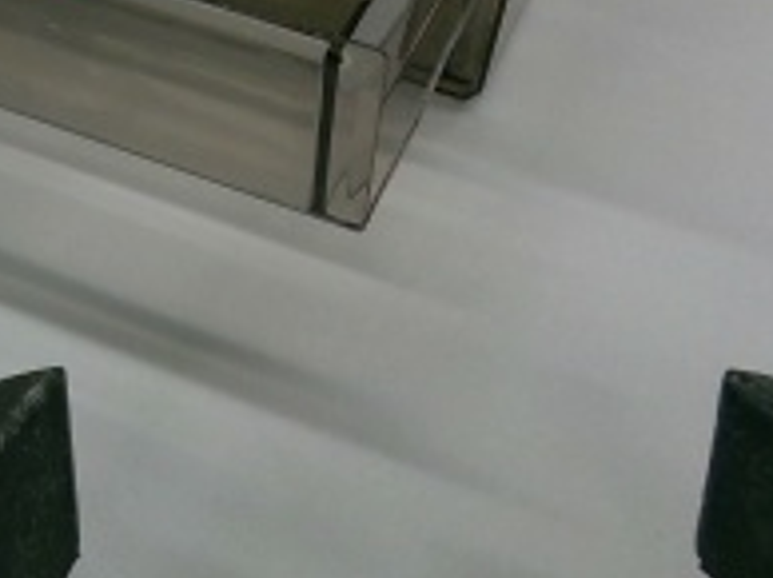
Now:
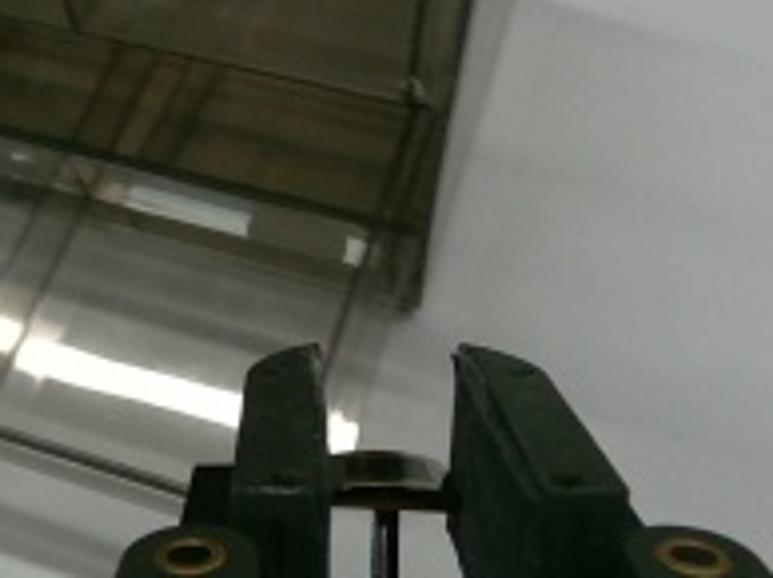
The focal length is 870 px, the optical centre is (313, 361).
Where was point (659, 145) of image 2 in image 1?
[748, 9]
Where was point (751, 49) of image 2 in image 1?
out of view
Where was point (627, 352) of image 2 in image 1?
[726, 174]
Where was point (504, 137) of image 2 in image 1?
out of view
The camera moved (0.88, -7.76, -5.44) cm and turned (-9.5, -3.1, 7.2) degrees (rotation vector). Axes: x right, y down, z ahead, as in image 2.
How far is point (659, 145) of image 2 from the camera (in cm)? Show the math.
Match in image 1: (748, 9)
Lens distortion: small
Corrected for the turn = (748, 9) rotated by (9.5, 3.1, -7.2) degrees = (790, -251)
Disparity in y = -251 − 145 = -396 px
Pixels from centre = -251 − 361 = -612 px
Depth = (focal length × move down − pixels from centre × move ahead) ÷ disparity = (870 × (-7.76) − (-612) × (-5.44)) ÷ (-396) = (-6751.2 − 3329.28) ÷ (-396) = -10080.48 ÷ (-396) = 25.5 cm
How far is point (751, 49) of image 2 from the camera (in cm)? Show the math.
Match in image 1: out of view, so can't triangulate
Estimated depth ≈ 27.0 cm
